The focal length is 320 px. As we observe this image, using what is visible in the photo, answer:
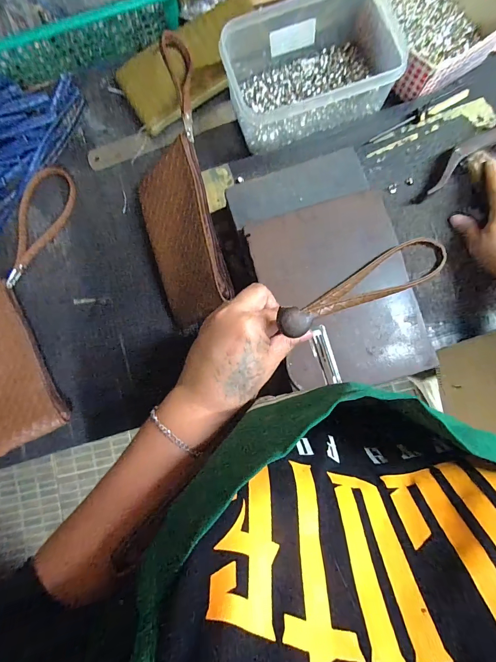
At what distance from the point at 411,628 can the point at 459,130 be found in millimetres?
497

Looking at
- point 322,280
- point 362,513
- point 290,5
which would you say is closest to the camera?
point 362,513

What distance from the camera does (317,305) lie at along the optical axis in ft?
0.956

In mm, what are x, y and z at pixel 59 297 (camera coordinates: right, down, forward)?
(-248, -44, 422)

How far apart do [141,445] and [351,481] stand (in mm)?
143

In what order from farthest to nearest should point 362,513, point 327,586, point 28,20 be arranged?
point 28,20
point 362,513
point 327,586

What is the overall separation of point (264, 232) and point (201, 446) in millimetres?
199

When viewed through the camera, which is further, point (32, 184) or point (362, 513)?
point (32, 184)

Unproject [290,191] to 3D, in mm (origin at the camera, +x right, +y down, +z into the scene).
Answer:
(43, -140, 323)

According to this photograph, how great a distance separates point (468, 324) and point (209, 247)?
31.3 centimetres

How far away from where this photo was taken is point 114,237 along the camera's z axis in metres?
0.428

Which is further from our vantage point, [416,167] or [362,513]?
[416,167]

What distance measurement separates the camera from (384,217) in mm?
301

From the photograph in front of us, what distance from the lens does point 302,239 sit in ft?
1.001

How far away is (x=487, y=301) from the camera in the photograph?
37.4 centimetres

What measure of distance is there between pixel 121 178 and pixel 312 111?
270 millimetres

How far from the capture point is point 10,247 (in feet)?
1.412

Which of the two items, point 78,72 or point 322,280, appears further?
point 78,72

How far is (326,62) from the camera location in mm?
428

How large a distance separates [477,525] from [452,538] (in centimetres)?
1.3

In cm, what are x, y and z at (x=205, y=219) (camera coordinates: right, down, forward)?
(-4.6, -12.2, 35.0)

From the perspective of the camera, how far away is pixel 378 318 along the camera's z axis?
29.4 cm

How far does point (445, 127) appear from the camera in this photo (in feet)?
1.306
